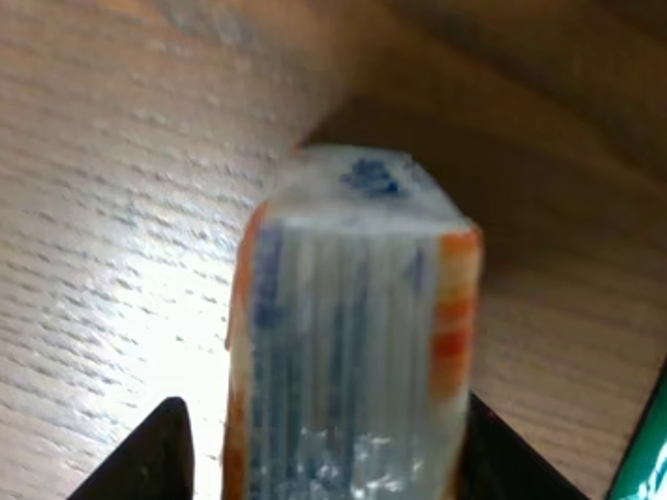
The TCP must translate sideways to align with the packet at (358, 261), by 7 millimeters right.
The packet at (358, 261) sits 66 millimeters from the camera.
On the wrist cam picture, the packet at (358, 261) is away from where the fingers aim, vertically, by 40 millimeters up.
